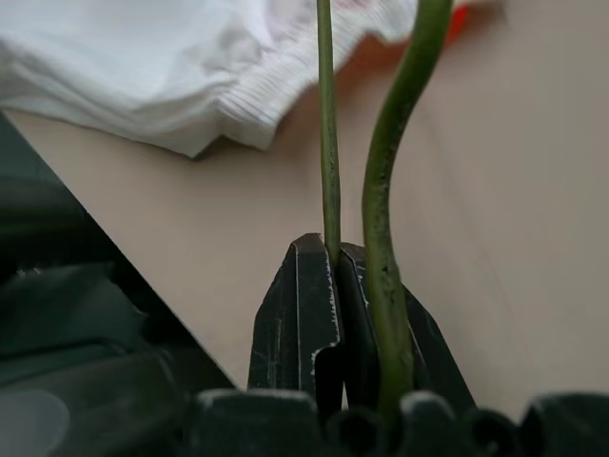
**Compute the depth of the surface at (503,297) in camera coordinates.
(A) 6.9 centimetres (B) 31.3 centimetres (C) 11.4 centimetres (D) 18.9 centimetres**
D

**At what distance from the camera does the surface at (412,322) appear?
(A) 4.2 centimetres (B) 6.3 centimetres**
B

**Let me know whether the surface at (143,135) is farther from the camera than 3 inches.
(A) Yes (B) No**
A

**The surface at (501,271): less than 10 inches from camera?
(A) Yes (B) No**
A

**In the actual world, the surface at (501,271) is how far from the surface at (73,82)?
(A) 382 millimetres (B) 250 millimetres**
B

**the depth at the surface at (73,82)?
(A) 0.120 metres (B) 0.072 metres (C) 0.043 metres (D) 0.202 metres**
D

